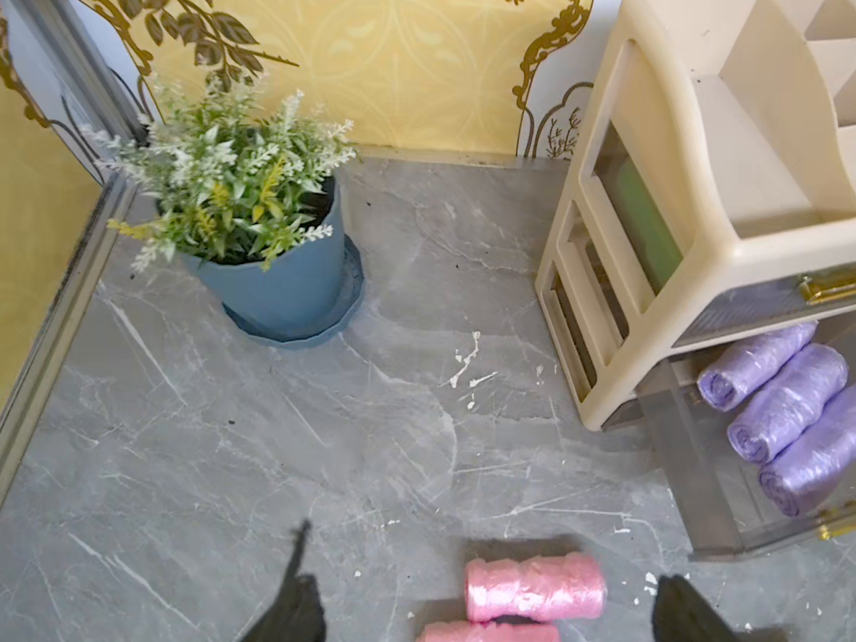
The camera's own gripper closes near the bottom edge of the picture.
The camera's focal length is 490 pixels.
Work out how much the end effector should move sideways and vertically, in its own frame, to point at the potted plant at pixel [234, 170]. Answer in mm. Go 165 mm to the left and 30 mm up.
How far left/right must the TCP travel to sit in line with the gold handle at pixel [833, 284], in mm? Should be 201 mm to the right.
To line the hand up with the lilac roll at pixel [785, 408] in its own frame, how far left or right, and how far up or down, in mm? The in-plane displacement from the gripper axis to the lilac roll at pixel [785, 408] amounts to 210 mm to the right and 111 mm down.
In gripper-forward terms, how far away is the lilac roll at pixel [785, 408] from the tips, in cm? Estimated 21.4 cm.
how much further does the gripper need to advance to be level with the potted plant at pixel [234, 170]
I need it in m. I'd say 0.271 m.
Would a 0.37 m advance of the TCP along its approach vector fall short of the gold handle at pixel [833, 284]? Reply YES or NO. NO
